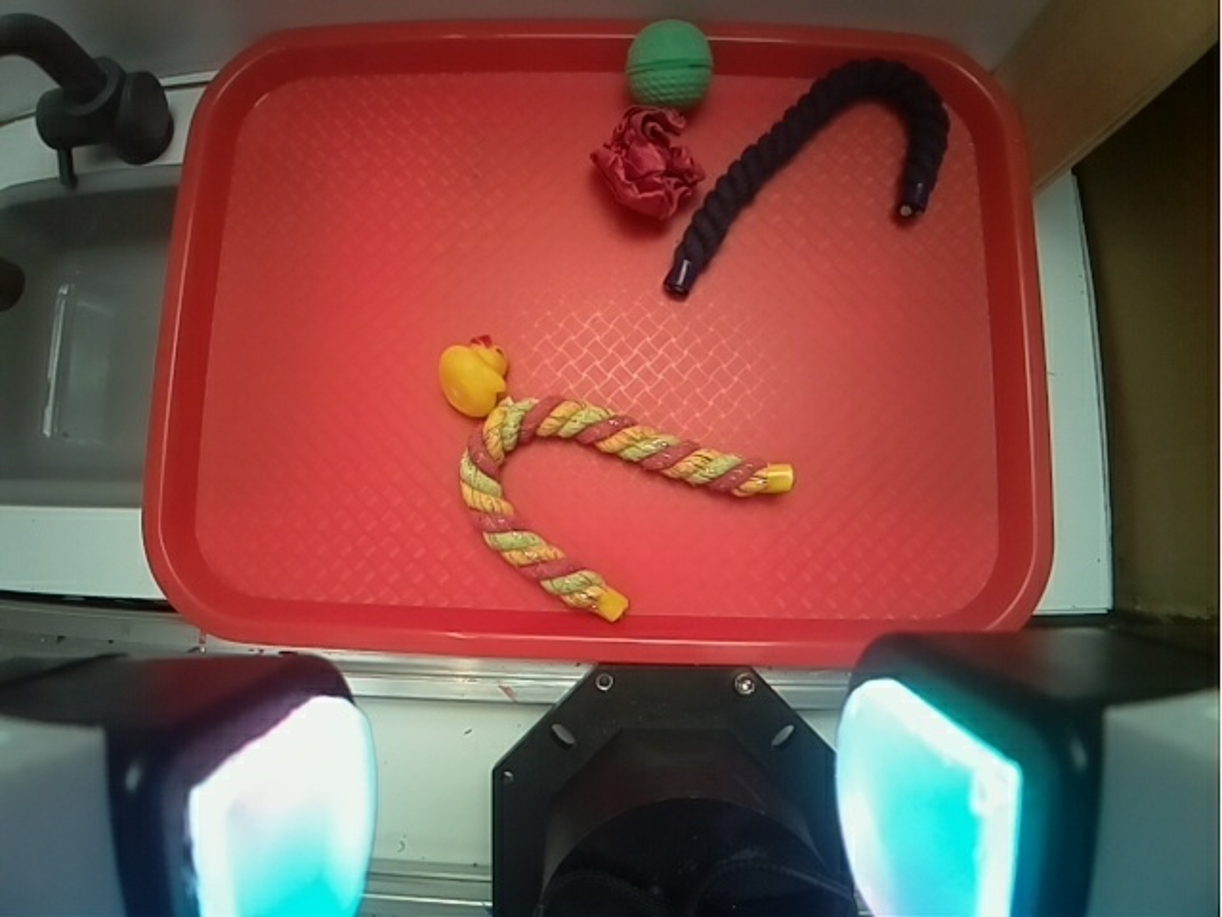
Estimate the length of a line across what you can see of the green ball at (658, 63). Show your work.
True span ≈ 4.2 cm
Edge pixels: (627, 63), (713, 63)
Span in pixels = 713 − 627 = 86 px
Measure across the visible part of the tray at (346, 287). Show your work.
True span ≈ 41.7 cm
Edge pixels: (163, 332), (1041, 352)
Span in pixels = √((1041 − 163)² + (352 − 332)²) = 878 px
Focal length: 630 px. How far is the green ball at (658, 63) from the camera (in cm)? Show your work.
Depth = focal length × true span / span in pixels = 630 × 4.2 / 86 = 30.8 cm
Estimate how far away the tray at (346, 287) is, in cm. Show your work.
Depth = focal length × true span / span in pixels = 630 × 41.7 / 878 = 29.9 cm
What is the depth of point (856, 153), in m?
0.307
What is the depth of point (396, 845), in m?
0.294
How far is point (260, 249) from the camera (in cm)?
31.0
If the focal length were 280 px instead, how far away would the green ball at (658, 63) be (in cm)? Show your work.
Depth = focal length × true span / span in pixels = 280 × 4.2 / 86 = 13.7 cm
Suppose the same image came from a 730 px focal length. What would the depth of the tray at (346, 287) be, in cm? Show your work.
Depth = focal length × true span / span in pixels = 730 × 41.7 / 878 = 34.7 cm
